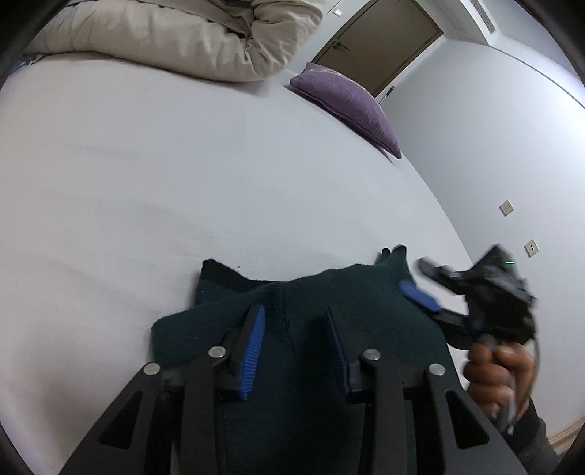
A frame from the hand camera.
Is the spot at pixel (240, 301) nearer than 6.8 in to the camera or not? yes
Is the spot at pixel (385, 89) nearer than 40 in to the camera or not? no
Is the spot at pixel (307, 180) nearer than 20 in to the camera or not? yes
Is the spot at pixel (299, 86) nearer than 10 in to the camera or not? no
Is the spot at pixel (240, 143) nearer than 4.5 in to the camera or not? no
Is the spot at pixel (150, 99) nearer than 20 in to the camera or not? yes
